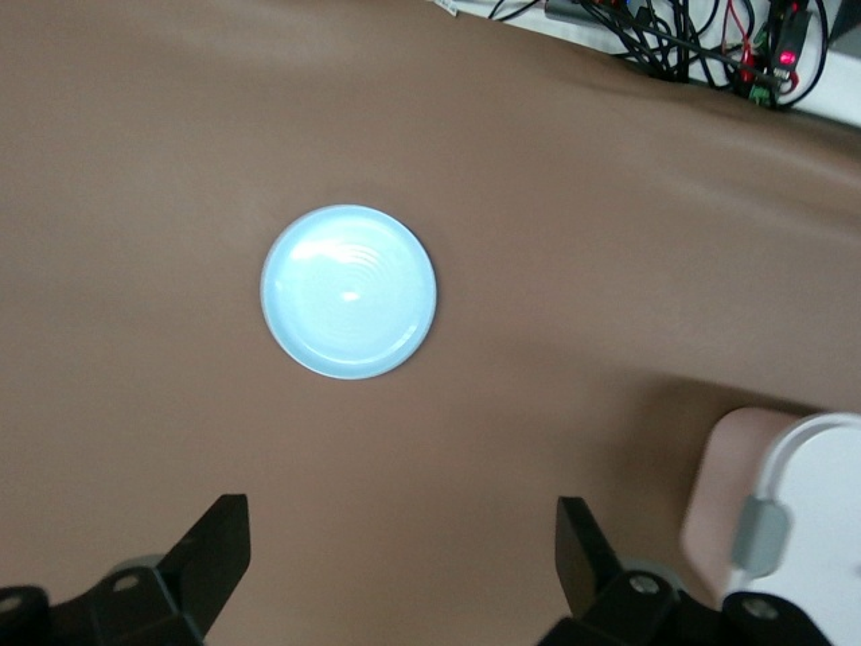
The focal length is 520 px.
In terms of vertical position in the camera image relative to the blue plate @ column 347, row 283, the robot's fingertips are further down.
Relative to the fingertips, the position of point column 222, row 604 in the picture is lower.
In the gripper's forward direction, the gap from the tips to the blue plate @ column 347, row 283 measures 42 centimeters.
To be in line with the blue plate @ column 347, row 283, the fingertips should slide 9 centimeters to the left.
